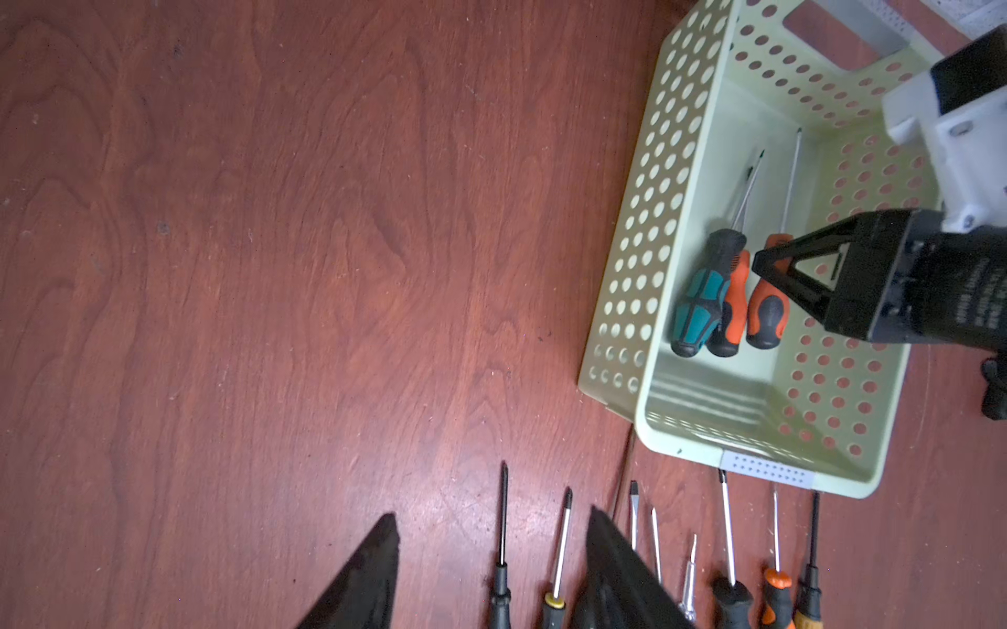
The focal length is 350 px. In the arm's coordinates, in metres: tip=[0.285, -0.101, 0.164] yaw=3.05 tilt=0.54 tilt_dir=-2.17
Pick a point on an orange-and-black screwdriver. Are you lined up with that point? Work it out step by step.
Orange-and-black screwdriver: pixel (737, 289)
Where the gripper would land: (434, 398)
Gap right in the picture ≈ 0.238 m
Gap up in the picture ≈ 0.072 m
Picture right, in the arm's axes = (cos(yaw), sin(yaw)) = (cos(3.05), sin(3.05)) = (-0.996, 0.091)
Picture up, in the arm's axes = (-sin(yaw), cos(yaw)) = (-0.091, -0.996)
Move = gap right × picture right + gap up × picture up = 0.238 × (-0.996, 0.091) + 0.072 × (-0.091, -0.996) = (-0.244, -0.050) m
New position = tip + move = (0.285, -0.101) + (-0.244, -0.050) = (0.041, -0.151) m
Length of the move = √((-0.244)² + (-0.050)²) = 0.249 m
Lined up (within 0.02 m)? 0.249 ≥ 0.02, so no
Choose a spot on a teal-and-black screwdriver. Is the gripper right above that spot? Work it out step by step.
Teal-and-black screwdriver: pixel (700, 304)
Where the gripper would land: (434, 398)
Gap right in the picture ≈ 0.194 m
Gap up in the picture ≈ 0.060 m
Picture right, in the arm's axes = (cos(yaw), sin(yaw)) = (cos(3.05), sin(3.05)) = (-0.996, 0.091)
Picture up, in the arm's axes = (-sin(yaw), cos(yaw)) = (-0.091, -0.996)
Move = gap right × picture right + gap up × picture up = 0.194 × (-0.996, 0.091) + 0.060 × (-0.091, -0.996) = (-0.199, -0.042) m
New position = tip + move = (0.285, -0.101) + (-0.199, -0.042) = (0.086, -0.143) m
Length of the move = √((-0.199)² + (-0.042)²) = 0.203 m
Lined up (within 0.02 m)? 0.203 ≥ 0.02, so no
